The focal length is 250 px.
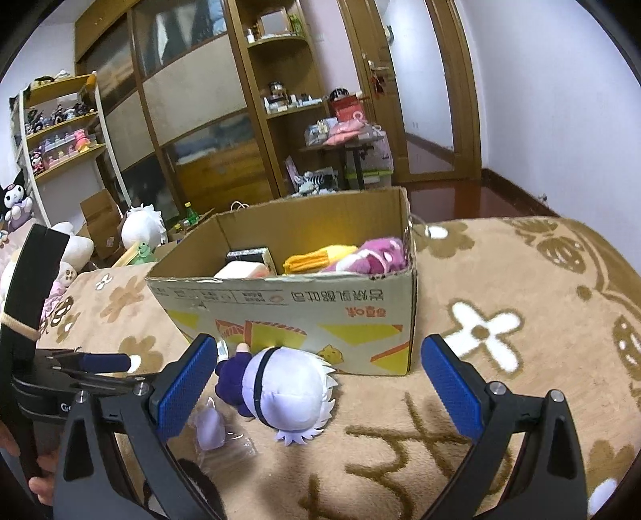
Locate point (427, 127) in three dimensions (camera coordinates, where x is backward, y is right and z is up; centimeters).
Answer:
(-154.0, 82.2, 105.0)

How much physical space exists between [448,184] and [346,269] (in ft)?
6.379

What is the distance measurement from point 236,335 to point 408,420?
0.521 feet

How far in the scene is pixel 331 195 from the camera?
25.6 centimetres

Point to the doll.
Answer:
(285,394)

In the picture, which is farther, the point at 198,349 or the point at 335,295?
the point at 335,295

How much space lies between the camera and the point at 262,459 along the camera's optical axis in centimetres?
14.6

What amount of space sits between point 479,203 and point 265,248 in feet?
5.258

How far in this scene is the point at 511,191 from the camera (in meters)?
1.310

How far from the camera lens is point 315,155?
4.588 ft

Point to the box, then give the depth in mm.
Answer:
(305, 308), 157 mm

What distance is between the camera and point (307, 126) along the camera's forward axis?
128.9cm

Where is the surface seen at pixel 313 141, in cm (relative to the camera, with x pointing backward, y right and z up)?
(-116.9, -3.3, 64.2)

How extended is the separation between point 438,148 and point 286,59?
4.240ft

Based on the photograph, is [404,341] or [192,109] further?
[192,109]

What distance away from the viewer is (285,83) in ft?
3.760

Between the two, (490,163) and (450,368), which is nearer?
(450,368)

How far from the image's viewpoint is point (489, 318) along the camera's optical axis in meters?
0.197

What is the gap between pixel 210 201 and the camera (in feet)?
4.747
